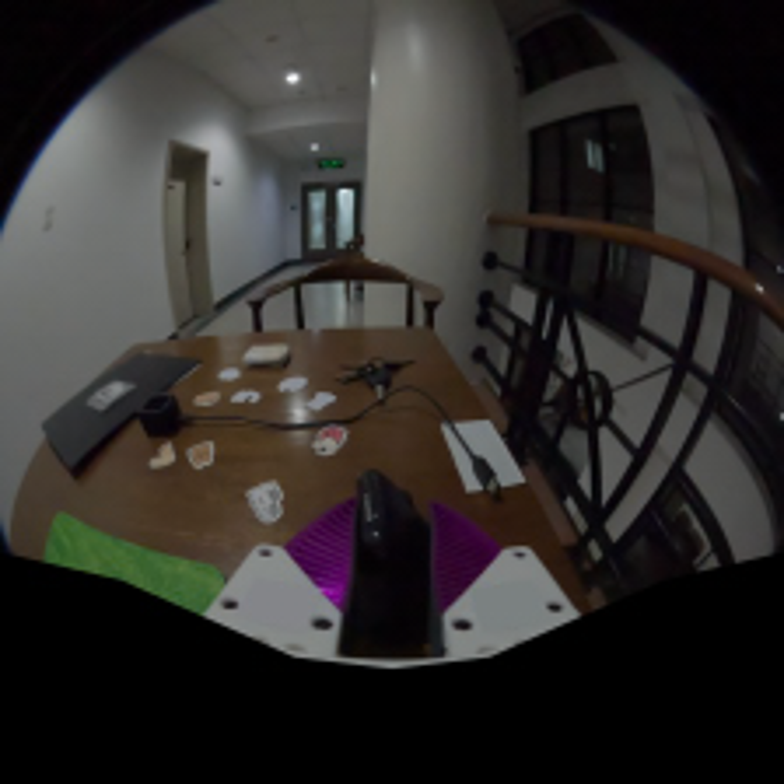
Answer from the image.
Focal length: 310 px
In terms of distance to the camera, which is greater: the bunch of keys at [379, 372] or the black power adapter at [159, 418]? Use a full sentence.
Ranking the bunch of keys at [379, 372] and the black power adapter at [159, 418] by depth, the farther comes out as the bunch of keys.
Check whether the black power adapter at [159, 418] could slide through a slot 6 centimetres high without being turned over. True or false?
True
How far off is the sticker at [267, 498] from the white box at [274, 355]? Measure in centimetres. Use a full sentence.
The white box at [274, 355] and the sticker at [267, 498] are 26.2 centimetres apart.
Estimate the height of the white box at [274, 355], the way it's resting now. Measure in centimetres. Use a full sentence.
The white box at [274, 355] rises 1.7 centimetres from the table.
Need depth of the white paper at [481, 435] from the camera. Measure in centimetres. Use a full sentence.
The distance from the camera to the white paper at [481, 435] is 31.6 centimetres.
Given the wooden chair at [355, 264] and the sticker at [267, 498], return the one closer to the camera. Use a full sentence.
Between the wooden chair at [355, 264] and the sticker at [267, 498], the lens is nearest to the sticker.
